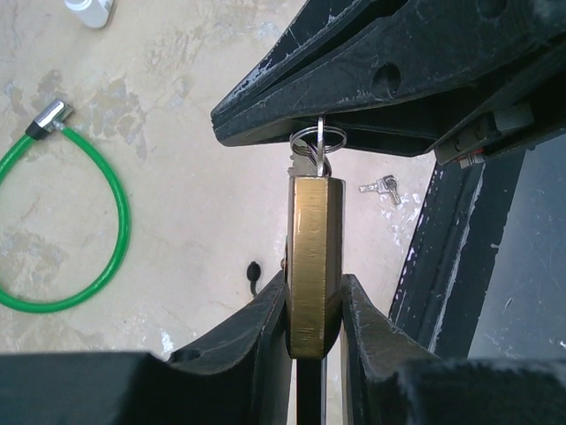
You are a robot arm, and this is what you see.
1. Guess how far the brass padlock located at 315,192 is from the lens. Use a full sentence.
Measured from the camera, the brass padlock located at 315,192 is 9.3 centimeters away.
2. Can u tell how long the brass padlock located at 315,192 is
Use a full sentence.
The span of the brass padlock located at 315,192 along its longest direction is 4.5 centimeters.
